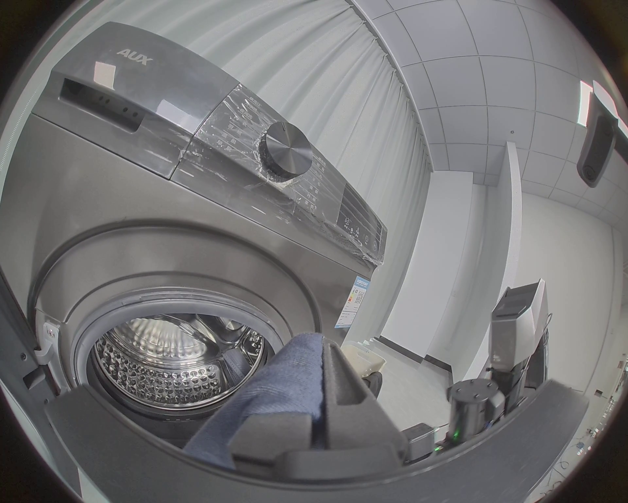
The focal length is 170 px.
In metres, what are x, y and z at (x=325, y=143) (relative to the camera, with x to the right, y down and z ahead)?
(0.066, -0.602, 0.855)

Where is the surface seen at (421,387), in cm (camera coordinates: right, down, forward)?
(101.1, 128.8, 114.7)

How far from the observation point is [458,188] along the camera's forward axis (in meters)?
2.112

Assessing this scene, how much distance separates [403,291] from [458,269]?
0.839m

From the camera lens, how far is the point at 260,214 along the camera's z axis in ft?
0.545

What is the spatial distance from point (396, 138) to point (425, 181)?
128.6 cm

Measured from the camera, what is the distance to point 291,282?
0.223 metres

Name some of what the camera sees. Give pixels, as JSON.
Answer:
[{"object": "lit panel", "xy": [585, 102]}]

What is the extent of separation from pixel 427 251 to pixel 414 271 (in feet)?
1.193

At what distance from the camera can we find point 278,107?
62.1cm

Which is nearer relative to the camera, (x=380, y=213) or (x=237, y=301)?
(x=237, y=301)

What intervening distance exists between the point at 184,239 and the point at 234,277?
0.216ft

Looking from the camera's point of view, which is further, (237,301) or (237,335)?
(237,335)

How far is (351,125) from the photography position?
3.120ft

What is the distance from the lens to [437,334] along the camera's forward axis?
1909 millimetres

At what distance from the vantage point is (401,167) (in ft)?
5.055

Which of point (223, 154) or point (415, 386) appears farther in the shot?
point (415, 386)

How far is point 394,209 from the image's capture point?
1.582m
